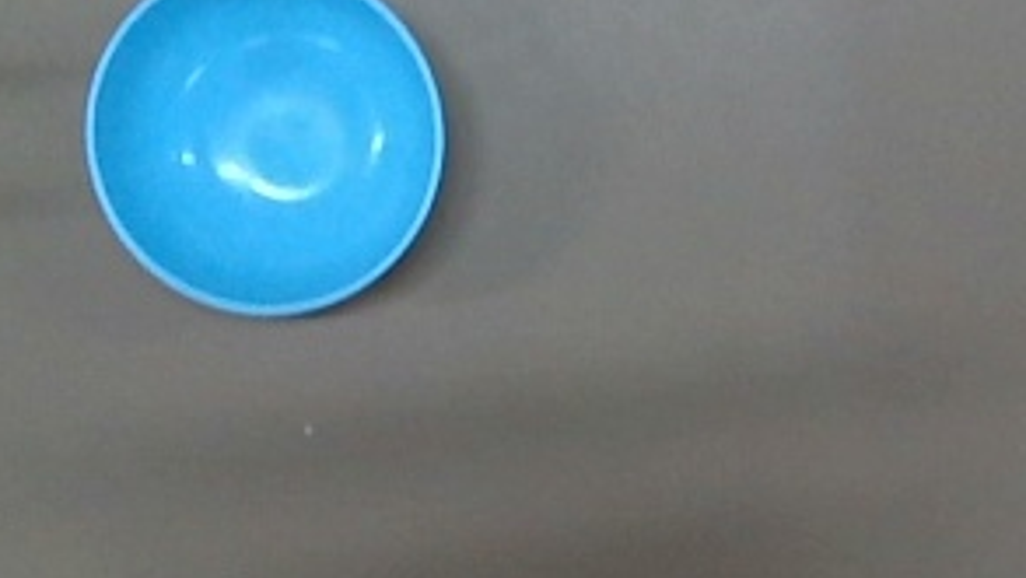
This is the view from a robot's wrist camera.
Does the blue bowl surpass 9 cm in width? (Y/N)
Y

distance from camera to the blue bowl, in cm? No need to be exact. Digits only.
55

